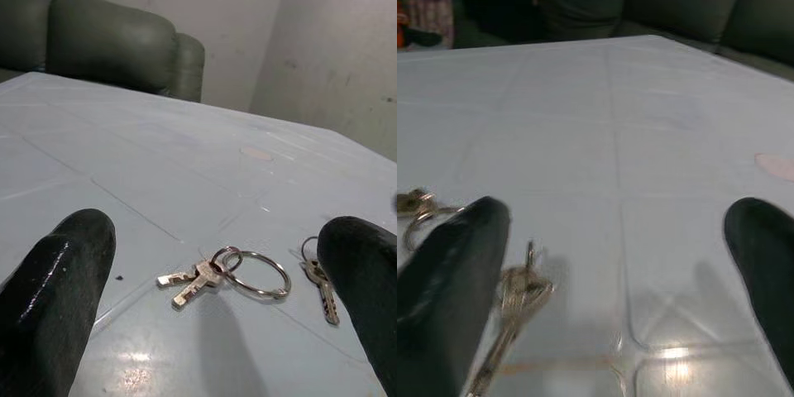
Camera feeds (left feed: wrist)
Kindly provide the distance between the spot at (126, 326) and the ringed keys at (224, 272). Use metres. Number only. 0.066
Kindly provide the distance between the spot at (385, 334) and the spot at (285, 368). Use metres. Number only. 0.082
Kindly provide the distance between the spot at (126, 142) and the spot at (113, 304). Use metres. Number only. 0.267
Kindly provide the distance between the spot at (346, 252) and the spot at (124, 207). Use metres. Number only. 0.176
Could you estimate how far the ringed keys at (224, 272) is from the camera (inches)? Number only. 7.5
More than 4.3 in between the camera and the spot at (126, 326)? yes
